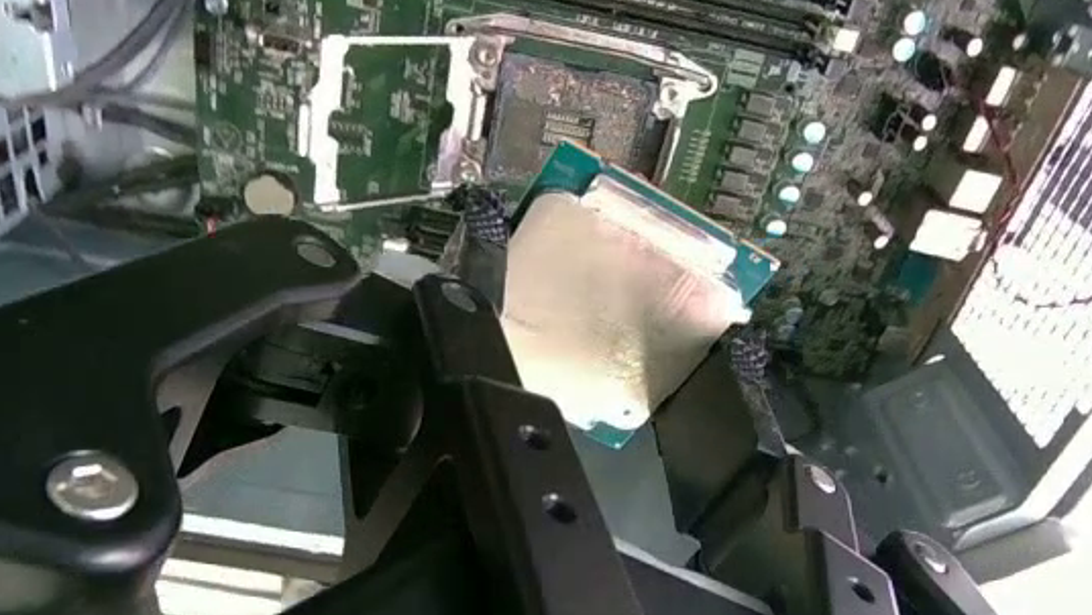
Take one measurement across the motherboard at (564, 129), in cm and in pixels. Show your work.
Actual span: about 29.2 cm
Edge pixels: (202, 129), (950, 129)
Apparent span = 950 - 202 = 748 px
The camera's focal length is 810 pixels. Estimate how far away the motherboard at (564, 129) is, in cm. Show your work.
Depth = focal length * actual span / apparent span = 810 * 29.2 / 748 = 31.6 cm
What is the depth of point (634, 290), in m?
0.14
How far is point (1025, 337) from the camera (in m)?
0.28
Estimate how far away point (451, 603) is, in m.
0.07
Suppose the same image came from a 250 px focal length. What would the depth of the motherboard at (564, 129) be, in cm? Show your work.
Depth = focal length * actual span / apparent span = 250 * 29.2 / 748 = 9.8 cm
